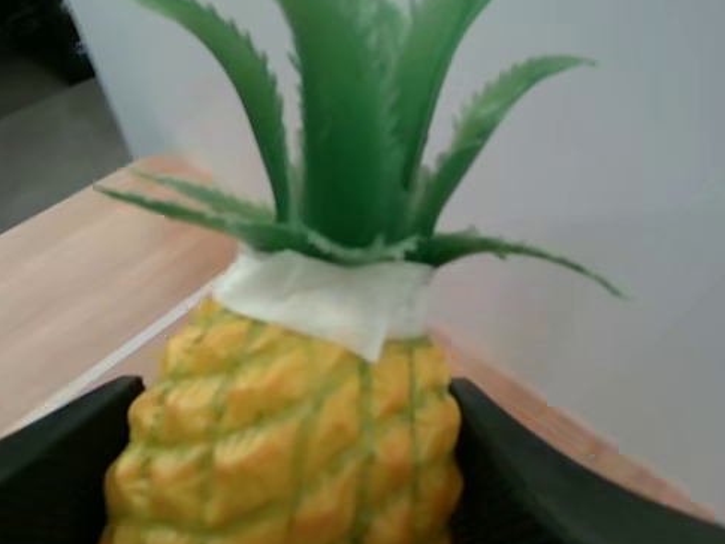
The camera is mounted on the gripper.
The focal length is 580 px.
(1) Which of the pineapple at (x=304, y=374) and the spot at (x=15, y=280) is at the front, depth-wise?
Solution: Pretty sure it's the pineapple at (x=304, y=374).
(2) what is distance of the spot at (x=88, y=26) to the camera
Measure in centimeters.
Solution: About 61.9 centimeters.
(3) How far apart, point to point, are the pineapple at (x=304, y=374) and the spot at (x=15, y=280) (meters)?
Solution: roughly 0.552 meters
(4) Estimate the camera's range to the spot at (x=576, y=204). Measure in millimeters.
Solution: Maybe 326 millimeters.
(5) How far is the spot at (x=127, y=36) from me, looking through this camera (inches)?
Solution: Approximately 22.9 inches.
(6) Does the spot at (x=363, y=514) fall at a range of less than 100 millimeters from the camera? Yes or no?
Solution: yes
